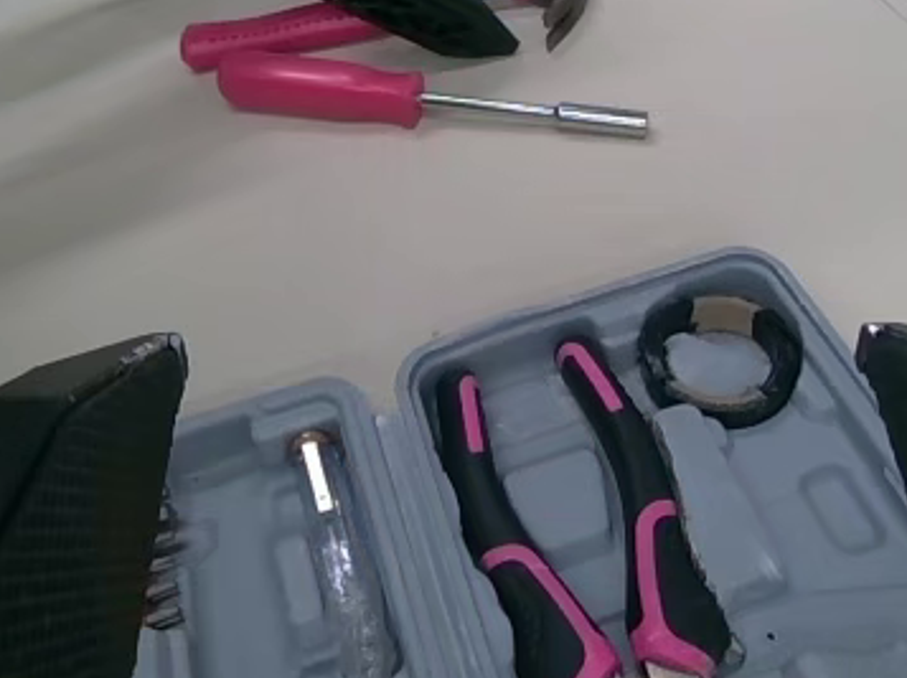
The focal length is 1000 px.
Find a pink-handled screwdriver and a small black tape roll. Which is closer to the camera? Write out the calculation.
Pink-handled screwdriver: pixel (283, 85), depth ~ 39.4 cm
Small black tape roll: pixel (717, 313), depth ~ 29.2 cm
Depths: 29.2 < 39.4
Closer to the camera: small black tape roll
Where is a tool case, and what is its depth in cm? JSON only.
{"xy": [796, 519], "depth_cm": 24.9}
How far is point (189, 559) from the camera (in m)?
0.263
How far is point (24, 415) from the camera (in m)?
0.073
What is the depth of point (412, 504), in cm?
26.0
